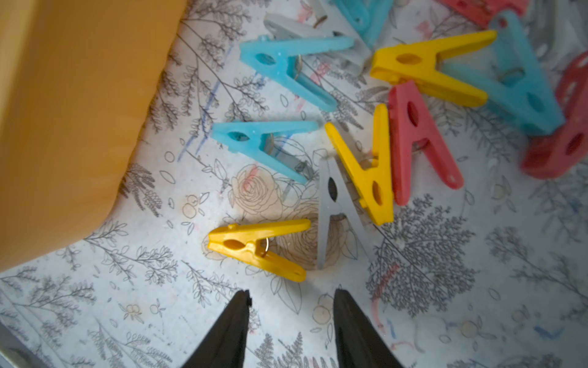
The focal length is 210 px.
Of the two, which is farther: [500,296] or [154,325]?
[154,325]

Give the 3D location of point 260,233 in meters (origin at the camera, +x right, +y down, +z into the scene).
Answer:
(-0.016, 0.024, 0.110)

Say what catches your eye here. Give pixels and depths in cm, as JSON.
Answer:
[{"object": "loose clothespins", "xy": [398, 152], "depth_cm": 10.1}]

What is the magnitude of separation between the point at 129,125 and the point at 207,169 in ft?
0.14

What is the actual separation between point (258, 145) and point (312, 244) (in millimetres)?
60

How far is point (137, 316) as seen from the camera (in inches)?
5.20

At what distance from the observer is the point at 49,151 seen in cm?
7.8

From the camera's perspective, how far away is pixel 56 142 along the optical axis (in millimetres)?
79

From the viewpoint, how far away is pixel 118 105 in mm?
99

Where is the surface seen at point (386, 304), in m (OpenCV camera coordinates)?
(0.055, 0.064, 0.117)

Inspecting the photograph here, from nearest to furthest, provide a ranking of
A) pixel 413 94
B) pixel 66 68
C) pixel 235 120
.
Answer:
1. pixel 66 68
2. pixel 413 94
3. pixel 235 120

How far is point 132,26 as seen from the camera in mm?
91

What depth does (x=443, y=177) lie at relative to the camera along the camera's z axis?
0.11 m

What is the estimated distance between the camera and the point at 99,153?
100 mm

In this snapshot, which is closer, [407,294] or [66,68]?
[66,68]

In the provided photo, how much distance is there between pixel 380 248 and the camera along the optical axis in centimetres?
11.6

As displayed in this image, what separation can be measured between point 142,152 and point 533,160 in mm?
211

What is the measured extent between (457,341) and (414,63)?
5.55 inches
